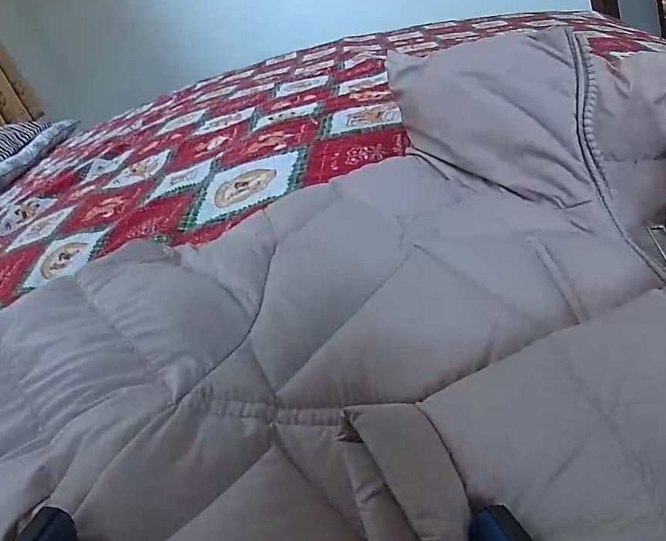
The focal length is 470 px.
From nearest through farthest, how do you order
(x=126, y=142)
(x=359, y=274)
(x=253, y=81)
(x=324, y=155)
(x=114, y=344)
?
(x=114, y=344)
(x=359, y=274)
(x=324, y=155)
(x=126, y=142)
(x=253, y=81)

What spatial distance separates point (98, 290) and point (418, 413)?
0.440ft

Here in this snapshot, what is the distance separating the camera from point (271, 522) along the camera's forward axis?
0.318 ft

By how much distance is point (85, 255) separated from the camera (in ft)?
1.237

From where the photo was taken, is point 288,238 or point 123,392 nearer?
point 123,392

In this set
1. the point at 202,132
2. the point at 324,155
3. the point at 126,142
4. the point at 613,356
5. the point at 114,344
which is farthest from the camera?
the point at 126,142

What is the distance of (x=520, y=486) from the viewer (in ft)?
0.317

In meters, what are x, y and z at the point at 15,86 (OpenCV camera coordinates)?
(-1.137, -0.777, 1.415)

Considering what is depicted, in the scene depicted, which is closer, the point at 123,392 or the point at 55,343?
the point at 123,392

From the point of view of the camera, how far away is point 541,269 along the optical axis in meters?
0.161

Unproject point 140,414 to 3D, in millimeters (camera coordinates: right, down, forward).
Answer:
(-52, 38, 116)

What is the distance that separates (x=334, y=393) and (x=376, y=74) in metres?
0.560

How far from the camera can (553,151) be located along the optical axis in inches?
7.55

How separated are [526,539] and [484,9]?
2.163 m

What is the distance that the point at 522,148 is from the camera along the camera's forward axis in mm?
199

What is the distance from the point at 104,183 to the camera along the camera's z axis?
54.5cm

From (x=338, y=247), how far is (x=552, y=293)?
84 millimetres

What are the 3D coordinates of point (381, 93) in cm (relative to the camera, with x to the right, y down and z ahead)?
(5.6, -19.2, 48.6)

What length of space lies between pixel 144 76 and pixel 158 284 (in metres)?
2.116

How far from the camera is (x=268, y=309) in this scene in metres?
0.157

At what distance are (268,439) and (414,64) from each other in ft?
0.678

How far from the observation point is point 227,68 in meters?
1.928

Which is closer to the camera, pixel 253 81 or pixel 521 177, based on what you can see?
pixel 521 177
